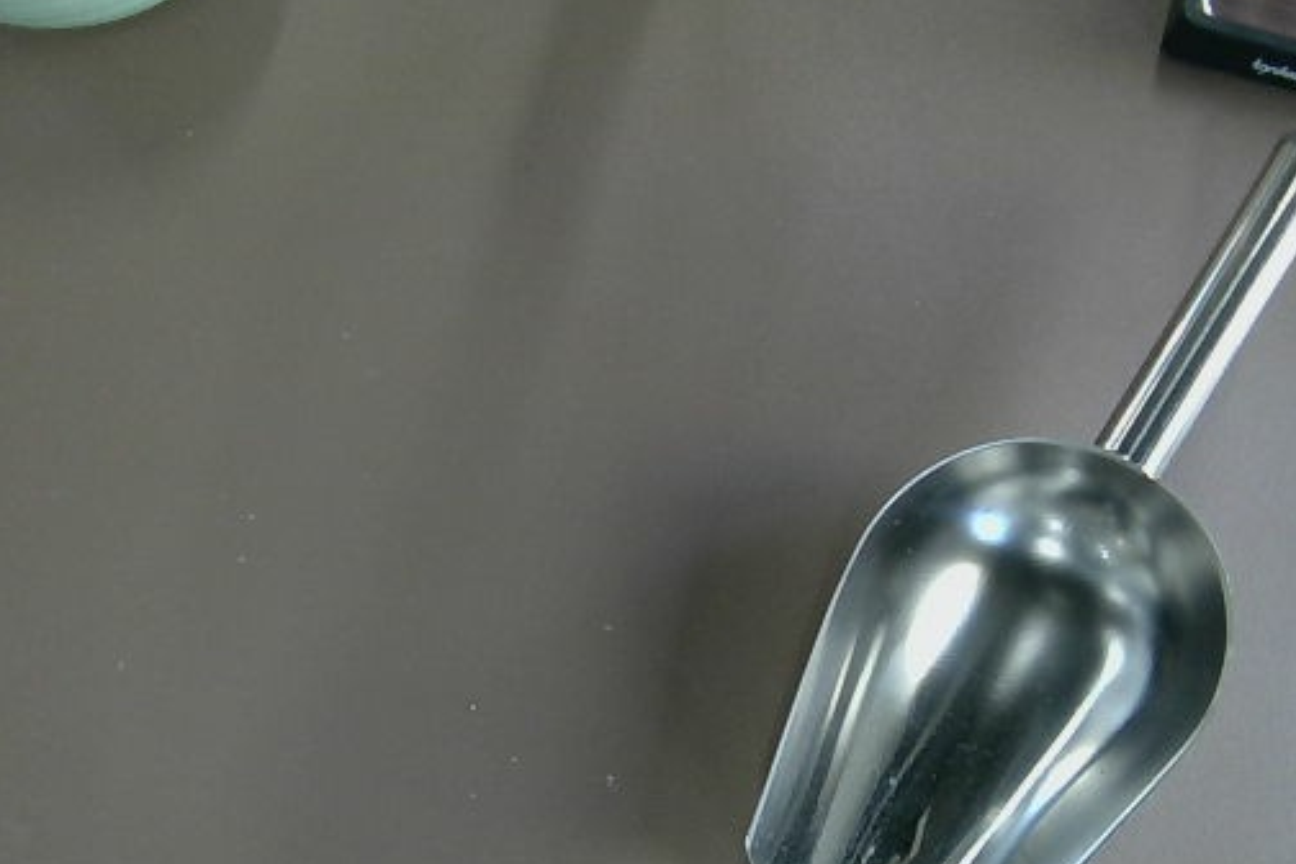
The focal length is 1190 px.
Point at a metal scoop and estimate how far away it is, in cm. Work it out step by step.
Position in the image: (1014, 672)
Edge pixels: (934, 468), (1226, 614)
Span in the image = sqrt((1226 - 934)^2 + (614 - 468)^2) = 326 px
Physical span: about 8.0 cm
Distance = focal length * physical span / span in the image = 1190 * 8.0 / 326 = 29.2 cm
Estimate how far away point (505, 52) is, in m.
0.348
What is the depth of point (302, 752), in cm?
32.8
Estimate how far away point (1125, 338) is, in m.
0.343
